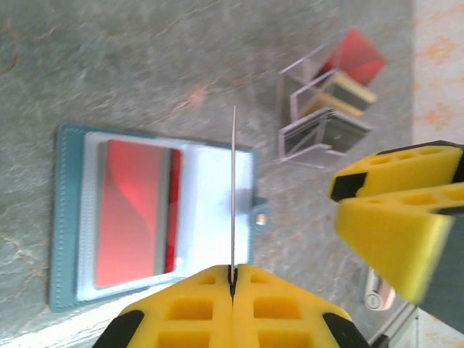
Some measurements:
Is the width of the red credit card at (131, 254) smaller than 2 centimeters? Yes or no?
no

To land on the card holder at (193, 193), should the red credit card move up or down on screen?
up

For the red credit card to end up horizontally centred in the image, which way sideways does it need to move?
right

